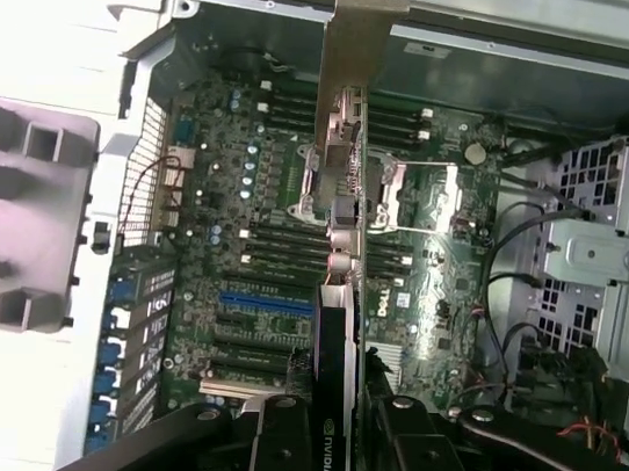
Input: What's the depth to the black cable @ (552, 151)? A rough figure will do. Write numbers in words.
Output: forty-five centimetres
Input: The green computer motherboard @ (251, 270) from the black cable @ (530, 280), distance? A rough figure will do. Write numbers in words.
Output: twenty-seven centimetres
